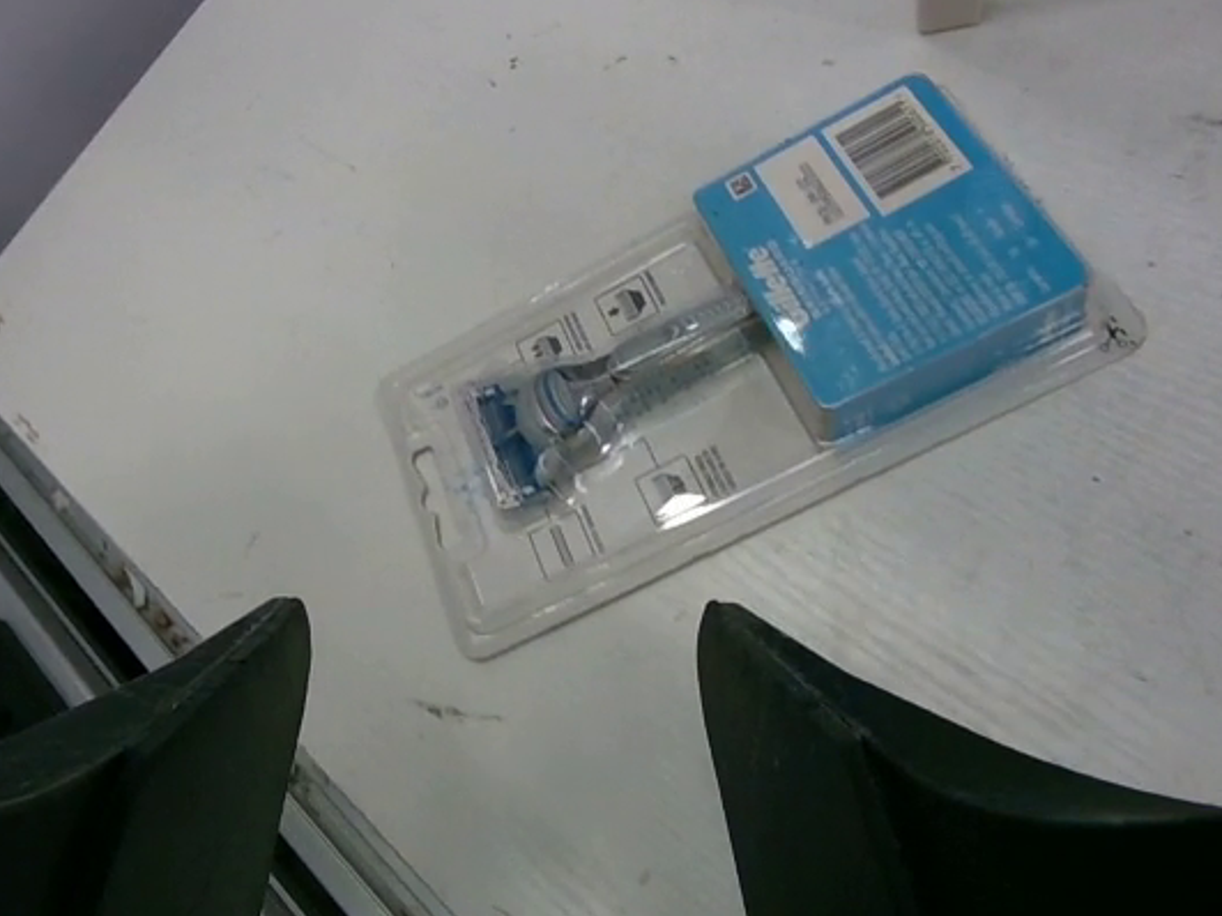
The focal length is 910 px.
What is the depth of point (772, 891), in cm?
10.7
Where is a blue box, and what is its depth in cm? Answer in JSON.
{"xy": [900, 265], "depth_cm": 22.9}
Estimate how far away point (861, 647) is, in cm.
22.1
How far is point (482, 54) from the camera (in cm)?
34.3
